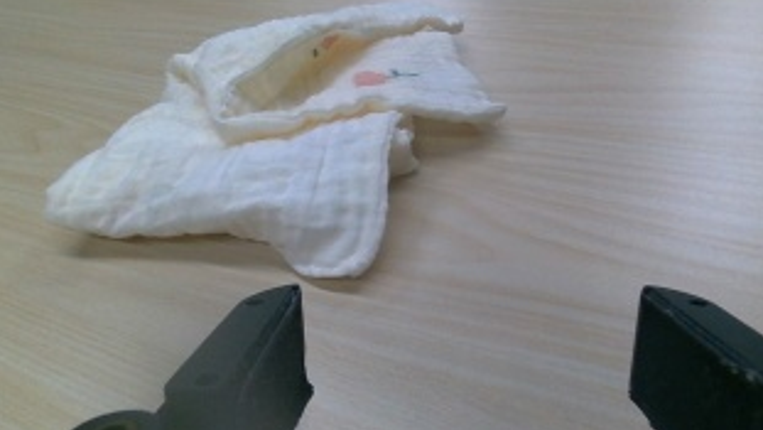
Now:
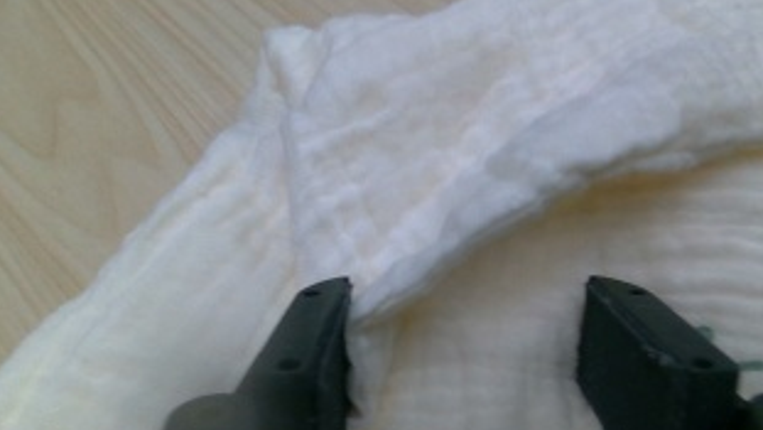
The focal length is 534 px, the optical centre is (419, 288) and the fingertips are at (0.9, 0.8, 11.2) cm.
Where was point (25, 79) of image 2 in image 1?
[5, 131]
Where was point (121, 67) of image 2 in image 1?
[72, 113]
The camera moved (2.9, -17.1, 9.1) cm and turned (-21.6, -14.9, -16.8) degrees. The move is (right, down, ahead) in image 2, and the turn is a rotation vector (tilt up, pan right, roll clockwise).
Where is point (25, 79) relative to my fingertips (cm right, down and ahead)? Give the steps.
Same point in image 1: (5, 131)
Lens distortion: small
Without the rotation = (5, 131) rotated by (21.6, 14.9, 16.8) degrees = (220, -191)
Parallax in y = -191 - 79 = -270 px
Pixels from centre = -191 - 288 = -479 px
Depth = (focal length * move down - pixels from centre * move ahead) / parallax = (534 * (-17.1) - (-479) * 9.1) / (-270) = (-9131.4 - (-4358.9)) / (-270) = -4772.5 / (-270) = 17.7 cm
Right of the camera ≈ -13.2 cm
Down from the camera ≈ -7.0 cm
Offset = (right, down, depth) - fingertips = (-13.2, -7.0, 17.7) - (0.9, 0.8, 11.2) = (-14.1, -7.8, 6.5) cm
Is that point where the fingertips would close? no
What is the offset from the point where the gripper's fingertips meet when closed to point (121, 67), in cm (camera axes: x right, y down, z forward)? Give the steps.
Same point in image 1: (72, 113)
Lens distortion: small
Without the rotation = (72, 113) rotated by (21.6, 14.9, 16.8) degrees = (285, -205)
Parallax in y = -205 - 67 = -272 px
Pixels from centre = -205 - 288 = -493 px
Depth = (focal length * move down - pixels from centre * move ahead) / parallax = (534 * (-17.1) - (-493) * 9.1) / (-272) = (-9131.4 - (-4486.3)) / (-272) = -4645.1 / (-272) = 17.1 cm
Right of the camera ≈ -9.7 cm
Down from the camera ≈ -7.2 cm
Offset = (right, down, depth) - fingertips = (-9.7, -7.2, 17.1) - (0.9, 0.8, 11.2) = (-10.6, -8.0, 5.9) cm
Is that point where the fingertips would close? no
